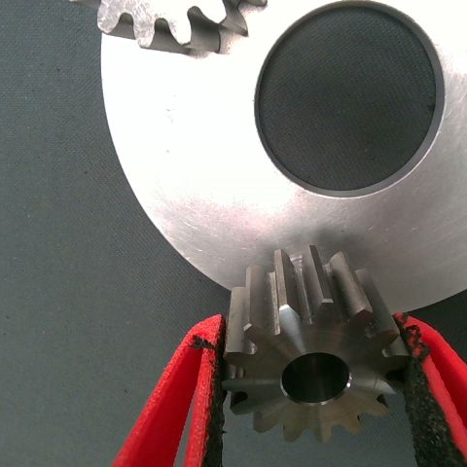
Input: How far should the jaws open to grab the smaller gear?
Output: 3.9 cm.
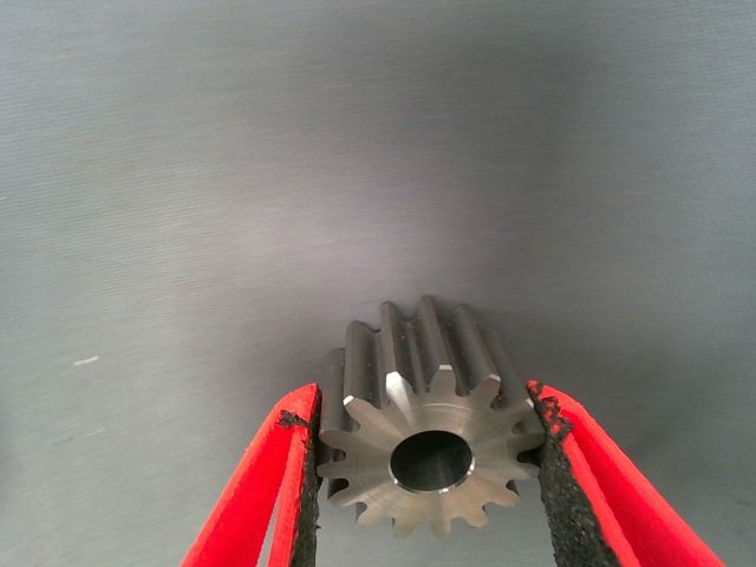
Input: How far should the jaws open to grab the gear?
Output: 3.9 cm.
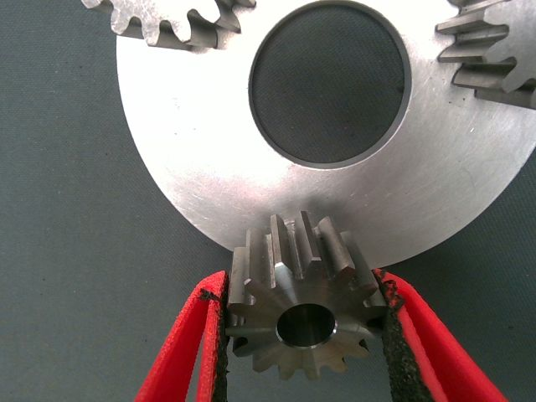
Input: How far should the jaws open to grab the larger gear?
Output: 3.9 cm.
